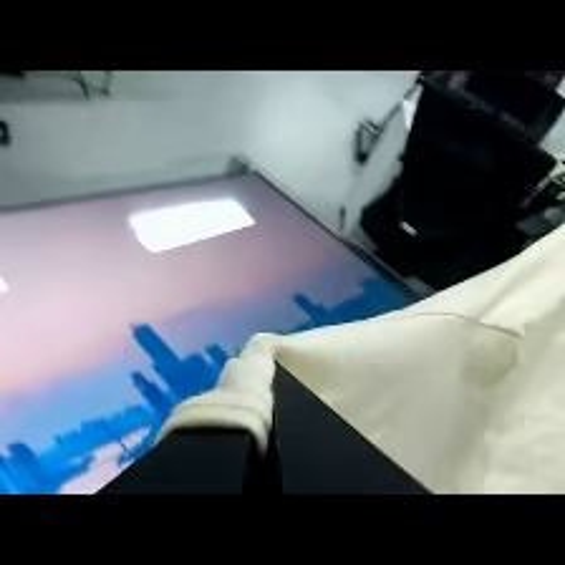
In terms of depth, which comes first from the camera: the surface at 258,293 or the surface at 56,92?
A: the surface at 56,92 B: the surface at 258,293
B
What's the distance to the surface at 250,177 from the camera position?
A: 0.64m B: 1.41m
B
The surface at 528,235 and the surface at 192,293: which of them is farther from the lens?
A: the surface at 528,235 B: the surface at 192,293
A
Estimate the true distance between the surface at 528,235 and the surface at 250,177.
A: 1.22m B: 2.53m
A
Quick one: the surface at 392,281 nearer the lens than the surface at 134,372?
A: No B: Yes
A
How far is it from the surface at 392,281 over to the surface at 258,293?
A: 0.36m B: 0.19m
A
